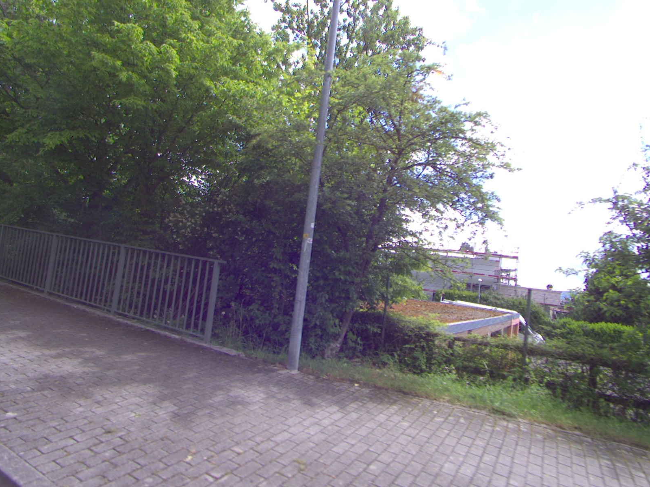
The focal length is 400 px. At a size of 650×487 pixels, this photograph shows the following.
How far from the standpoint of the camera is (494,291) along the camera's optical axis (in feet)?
129

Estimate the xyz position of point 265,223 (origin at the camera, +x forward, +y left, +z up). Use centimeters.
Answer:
(645, 95, 31)

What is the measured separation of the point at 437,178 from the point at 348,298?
2.29 metres

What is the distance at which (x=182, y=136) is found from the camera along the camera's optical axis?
844 cm

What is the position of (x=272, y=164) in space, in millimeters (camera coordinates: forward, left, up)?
(6573, 850, 1242)

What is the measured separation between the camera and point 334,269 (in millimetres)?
6104

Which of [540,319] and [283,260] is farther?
[540,319]

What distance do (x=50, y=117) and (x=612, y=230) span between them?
28.0 feet

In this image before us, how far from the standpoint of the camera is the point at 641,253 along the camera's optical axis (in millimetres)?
5397

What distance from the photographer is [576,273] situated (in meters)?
6.20

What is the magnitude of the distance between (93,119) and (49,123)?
0.69m

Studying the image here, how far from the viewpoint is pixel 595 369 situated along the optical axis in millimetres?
5354

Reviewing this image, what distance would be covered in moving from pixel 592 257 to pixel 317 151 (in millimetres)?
4361

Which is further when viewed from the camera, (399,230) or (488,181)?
(399,230)

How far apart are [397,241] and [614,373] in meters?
3.57

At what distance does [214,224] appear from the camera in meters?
7.04

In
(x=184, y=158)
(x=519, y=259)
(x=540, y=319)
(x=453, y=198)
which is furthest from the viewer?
(x=519, y=259)

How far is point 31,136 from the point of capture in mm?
6504

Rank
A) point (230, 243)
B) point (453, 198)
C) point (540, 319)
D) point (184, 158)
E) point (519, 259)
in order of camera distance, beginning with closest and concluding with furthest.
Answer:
point (453, 198)
point (230, 243)
point (184, 158)
point (540, 319)
point (519, 259)

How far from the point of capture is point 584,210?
6.06 metres

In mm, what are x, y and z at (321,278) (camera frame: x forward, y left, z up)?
(6020, 59, -506)

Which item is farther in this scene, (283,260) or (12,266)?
(12,266)

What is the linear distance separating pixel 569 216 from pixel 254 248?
195 inches
